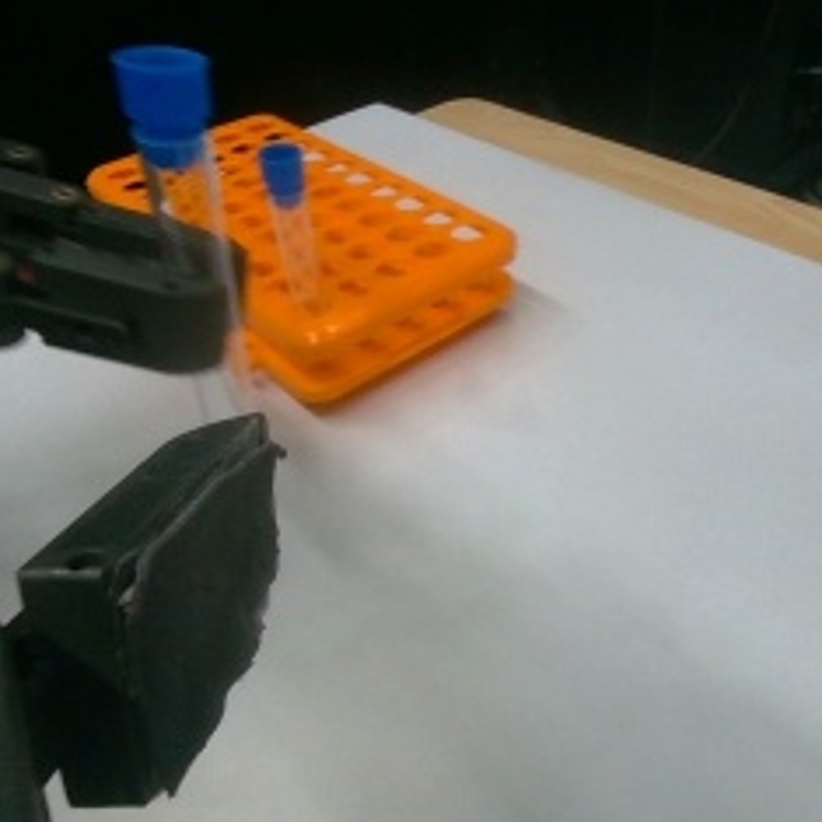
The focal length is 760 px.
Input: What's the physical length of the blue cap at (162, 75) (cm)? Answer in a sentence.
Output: I'd put the blue cap at (162, 75) at 2.4cm.
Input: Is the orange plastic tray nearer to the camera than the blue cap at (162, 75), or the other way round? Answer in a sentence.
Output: That's the blue cap.
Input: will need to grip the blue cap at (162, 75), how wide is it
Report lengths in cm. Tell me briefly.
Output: About 1.7cm.
